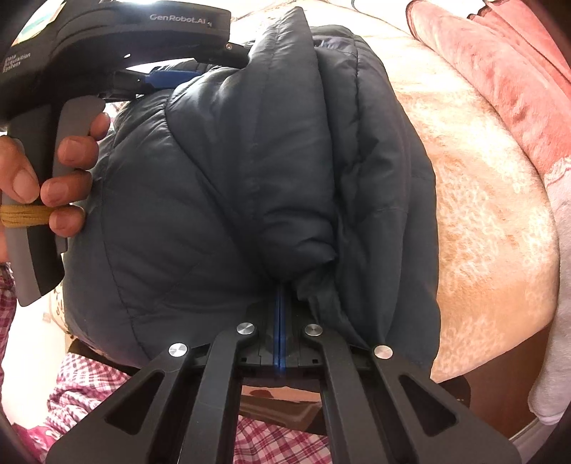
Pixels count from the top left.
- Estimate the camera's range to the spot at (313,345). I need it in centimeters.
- Approx. 8.0 centimeters.
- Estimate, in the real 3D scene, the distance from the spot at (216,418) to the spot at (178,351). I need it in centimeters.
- Approx. 3.6 centimeters.
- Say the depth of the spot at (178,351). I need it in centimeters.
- Approx. 7.0 centimeters.
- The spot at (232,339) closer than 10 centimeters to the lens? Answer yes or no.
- Yes.
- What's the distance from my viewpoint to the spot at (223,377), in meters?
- Approx. 0.059 meters.
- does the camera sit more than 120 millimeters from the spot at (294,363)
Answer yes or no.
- No.
